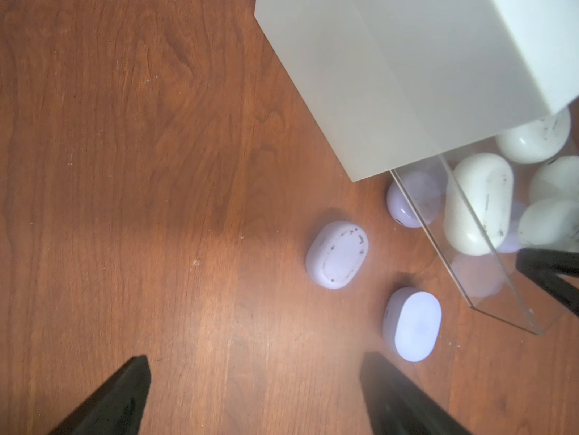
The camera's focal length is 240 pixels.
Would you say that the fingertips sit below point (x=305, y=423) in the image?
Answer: No.
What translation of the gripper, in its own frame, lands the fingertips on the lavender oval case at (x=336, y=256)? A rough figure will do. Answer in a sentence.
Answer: In the tool frame, the offset from the fingertips to the lavender oval case at (x=336, y=256) is 6 centimeters right, 3 centimeters down and 11 centimeters forward.
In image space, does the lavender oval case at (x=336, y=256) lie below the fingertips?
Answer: No.
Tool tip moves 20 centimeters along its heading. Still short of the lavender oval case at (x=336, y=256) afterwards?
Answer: no
